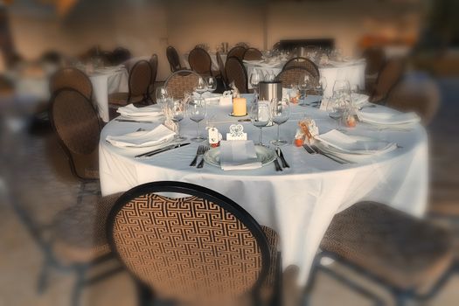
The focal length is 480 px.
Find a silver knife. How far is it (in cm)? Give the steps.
Pixel: (161, 150)
Opposite edges: (134, 157), (189, 142)
Apparent span = √((189 − 134)² + (157 − 142)²) = 57 px
Actual span ≈ 21.0 cm
Depth = focal length × actual span ÷ apparent span = 480 × 21.0 ÷ 57 = 176.8 cm
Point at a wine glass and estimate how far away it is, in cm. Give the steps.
Pixel: (280, 116)
Opposite edges: (279, 145), (281, 99)
Apparent span = √((281 − 279)² + (145 − 99)²) = 46 px
Actual span ≈ 19.3 cm
Depth = focal length × actual span ÷ apparent span = 480 × 19.3 ÷ 46 = 201.4 cm
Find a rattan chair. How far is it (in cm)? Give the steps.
Pixel: (77, 131)
Opposite edges: (65, 88), (90, 180)
Apparent span = √((90 − 65)² + (180 − 88)²) = 95 px
Actual span ≈ 46.6 cm
Depth = focal length × actual span ÷ apparent span = 480 × 46.6 ÷ 95 = 235.5 cm
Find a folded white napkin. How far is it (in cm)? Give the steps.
Pixel: (355, 143)
Opposite edges: (316, 137), (395, 148)
Apparent span = √((395 − 316)² + (148 − 137)²) = 80 px
Actual span ≈ 28.6 cm
Depth = focal length × actual span ÷ apparent span = 480 × 28.6 ÷ 80 = 171.6 cm
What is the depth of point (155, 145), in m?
1.792
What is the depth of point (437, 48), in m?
1.027
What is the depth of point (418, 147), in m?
1.713
